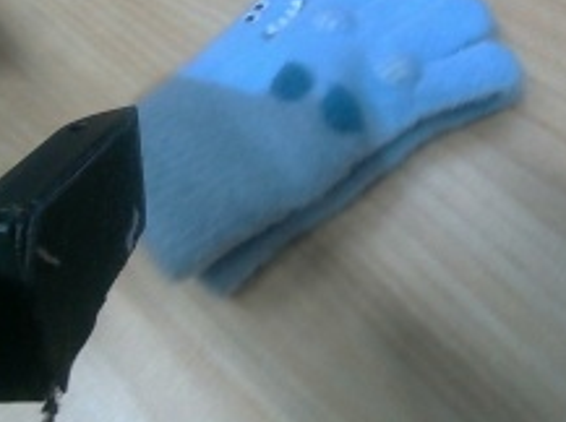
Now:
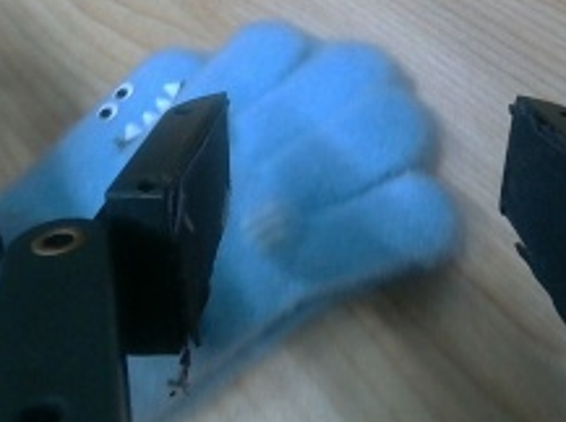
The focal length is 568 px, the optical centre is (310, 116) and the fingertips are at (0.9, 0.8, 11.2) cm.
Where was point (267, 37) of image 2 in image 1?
out of view
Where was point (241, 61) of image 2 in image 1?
out of view
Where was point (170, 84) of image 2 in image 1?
[295, 0]
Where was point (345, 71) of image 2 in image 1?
out of view
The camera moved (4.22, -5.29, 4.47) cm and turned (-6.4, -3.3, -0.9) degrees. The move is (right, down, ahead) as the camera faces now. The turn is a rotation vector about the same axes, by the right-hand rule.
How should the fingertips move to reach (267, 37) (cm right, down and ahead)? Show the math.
Same point in image 1: out of view, so can't triangulate
Estimated depth ≈ 14.1 cm
Right of the camera = (x − centre x) × depth / focal length = (267 − 310) × 14.1 / 568 = -1.1 cm
Down from the camera = (y − centre y) × depth / focal length = (37 − 116) × 14.1 / 568 = -2.0 cm
From the fingertips = (right, down, depth) − fingertips = (-1.1, -2.0, 14.1) − (0.9, 0.8, 11.2) = (-2.0, -2.8, 2.9) cm
Between the fingers? no
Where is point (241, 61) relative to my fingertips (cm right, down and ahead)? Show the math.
Same point in image 1: out of view, so can't triangulate
Estimated depth ≈ 13.6 cm
Right of the camera = (x − centre x) × depth / focal length = (241 − 310) × 13.6 / 568 = -1.7 cm
Down from the camera = (y − centre y) × depth / focal length = (61 − 116) × 13.6 / 568 = -1.3 cm
From the fingertips = (right, down, depth) − fingertips = (-1.7, -1.3, 13.6) − (0.9, 0.8, 11.2) = (-2.6, -2.1, 2.4) cm
Between the fingers? no
